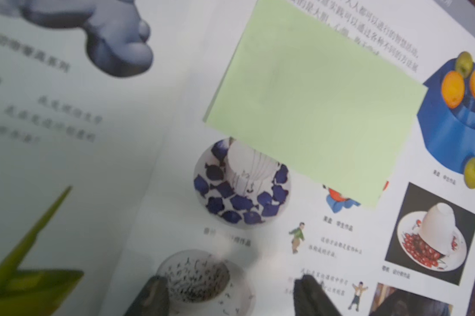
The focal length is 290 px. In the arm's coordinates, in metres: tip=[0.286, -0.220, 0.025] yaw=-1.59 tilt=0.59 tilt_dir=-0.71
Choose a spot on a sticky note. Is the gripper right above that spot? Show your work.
Sticky note: pixel (314, 94)
Where the gripper would land: (222, 274)
Gap right in the image ≈ 0.038 m
Gap up in the image ≈ 0.060 m
Image right, in the arm's axes = (cos(yaw), sin(yaw)) = (cos(-1.59), sin(-1.59)) = (-0.019, -1.000)
Image up, in the arm's axes = (-sin(yaw), cos(yaw)) = (1.000, -0.019)
Move = gap right × image right + gap up × image up = 0.038 × (-0.019, -1.000) + 0.060 × (1.000, -0.019) = (0.059, -0.039) m
New position = tip + move = (0.286, -0.220) + (0.059, -0.039) = (0.345, -0.259) m
Distance to move = √(0.059² + (-0.039)²) = 0.071 m
Lined up (within 0.02 m)? 0.071 ≥ 0.02, so no
